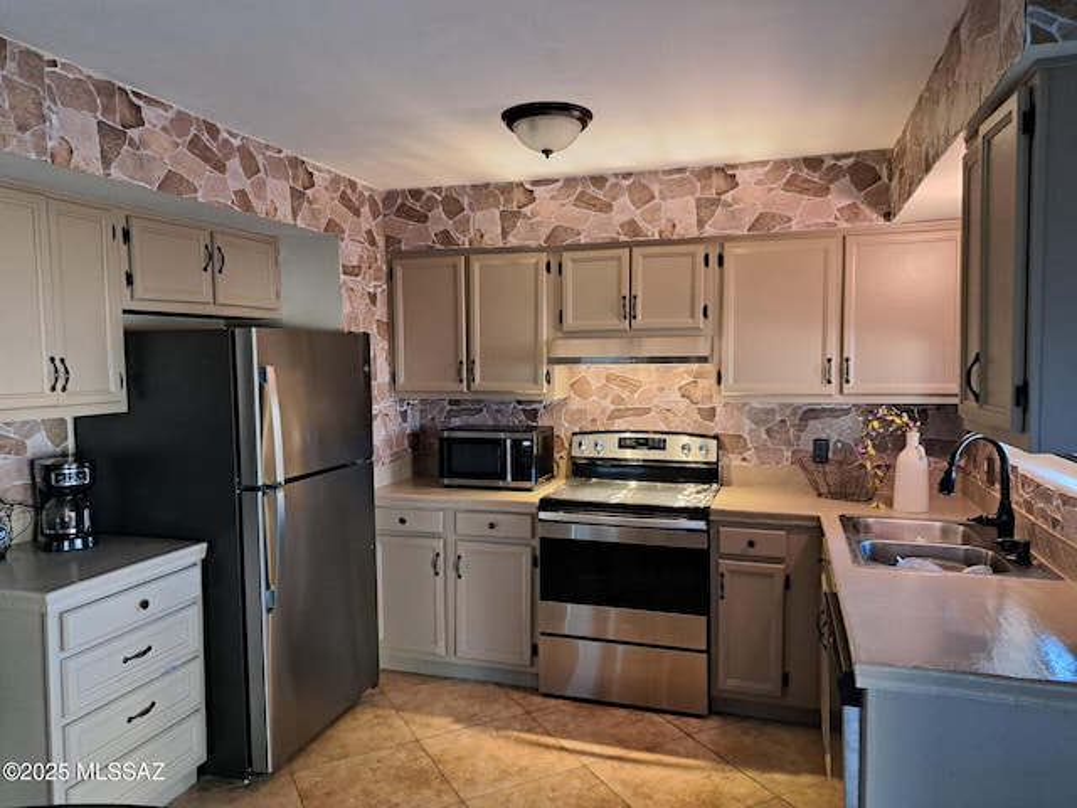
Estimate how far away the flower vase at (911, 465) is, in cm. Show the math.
Opposite edges: (911, 428), (911, 513)
True size ≈ 34.5 cm
Size in pixels = 513 − 428 = 85 px
Focal length ≈ 740 px
Distance from the camera = focal length × true size / size in pixels = 740 × 34.5 / 85 = 300.4 cm
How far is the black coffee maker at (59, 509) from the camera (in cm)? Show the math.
Opposite edges: (60, 456), (65, 551)
True size ≈ 32.3 cm
Size in pixels = √((65 − 60)² + (551 − 456)²) = 95 px
Distance from the camera = focal length × true size / size in pixels = 740 × 32.3 / 95 = 251.6 cm
